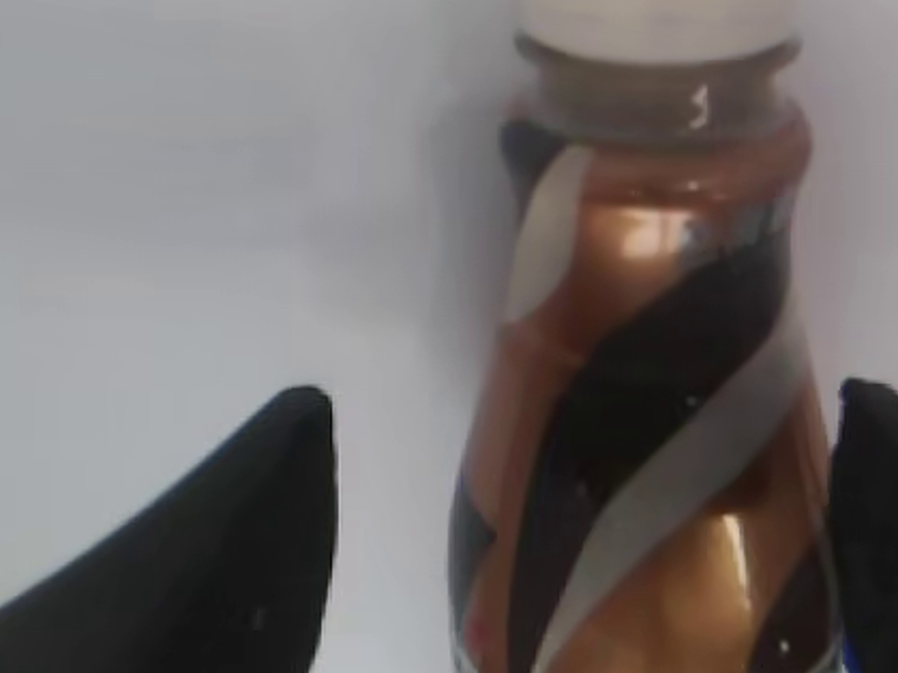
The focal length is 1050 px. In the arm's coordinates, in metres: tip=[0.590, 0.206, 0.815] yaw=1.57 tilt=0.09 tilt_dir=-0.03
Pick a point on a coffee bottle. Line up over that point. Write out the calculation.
Coffee bottle: at (641, 412)
Going straight down, the gripper lands at: (587, 436)
Error right in the picture ≈ 0.007 m
Error up in the picture ≈ 0.003 m
Picture right, in the arm's axes = (cos(yaw), sin(yaw)) = (cos(1.57), sin(1.57)) = (0.001, 1.000)
Picture up, in the arm's axes = (-sin(yaw), cos(yaw)) = (-1.000, 0.001)
Move = error right × picture right + error up × picture up = 0.007 × (0.001, 1.000) + 0.003 × (-1.000, 0.001) = (-0.003, 0.007) m
New position = tip + move = (0.590, 0.206) + (-0.003, 0.007) = (0.587, 0.213) m
Distance to move = √((-0.003)² + 0.007²) = 0.008 m
Already lined up (within 0.02 m)? 0.008 < 0.02, so yes
